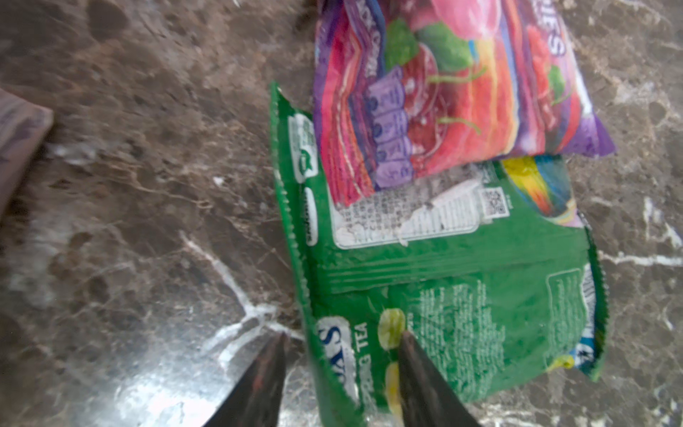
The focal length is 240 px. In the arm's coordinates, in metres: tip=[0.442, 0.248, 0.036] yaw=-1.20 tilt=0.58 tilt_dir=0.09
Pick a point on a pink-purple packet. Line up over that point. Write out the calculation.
Pink-purple packet: at (443, 84)
Going straight down, the gripper lands at: (338, 348)
Gap right in the picture ≈ 0.027 m
Gap up in the picture ≈ 0.085 m
Picture right, in the arm's axes = (cos(yaw), sin(yaw)) = (cos(-1.20), sin(-1.20)) = (0.362, -0.932)
Picture up, in the arm's axes = (-sin(yaw), cos(yaw)) = (0.932, 0.362)
Move = gap right × picture right + gap up × picture up = 0.027 × (0.362, -0.932) + 0.085 × (0.932, 0.362) = (0.089, 0.006) m
New position = tip + move = (0.442, 0.248) + (0.089, 0.006) = (0.531, 0.254) m
Length of the move = √(0.089² + 0.006²) = 0.089 m
Lined up already (within 0.02 m)? 0.089 ≥ 0.02, so no
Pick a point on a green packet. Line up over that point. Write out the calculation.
Green packet: at (461, 281)
Going straight down, the gripper lands at: (338, 348)
Gap right in the picture ≈ 0.044 m
Gap up in the picture ≈ 0.026 m
Picture right, in the arm's axes = (cos(yaw), sin(yaw)) = (cos(-1.20), sin(-1.20)) = (0.362, -0.932)
Picture up, in the arm's axes = (-sin(yaw), cos(yaw)) = (0.932, 0.362)
Move = gap right × picture right + gap up × picture up = 0.044 × (0.362, -0.932) + 0.026 × (0.932, 0.362) = (0.040, -0.032) m
New position = tip + move = (0.442, 0.248) + (0.040, -0.032) = (0.482, 0.216) m
Length of the move = √(0.040² + (-0.032)²) = 0.051 m
Lined up already (within 0.02 m)? 0.051 ≥ 0.02, so no
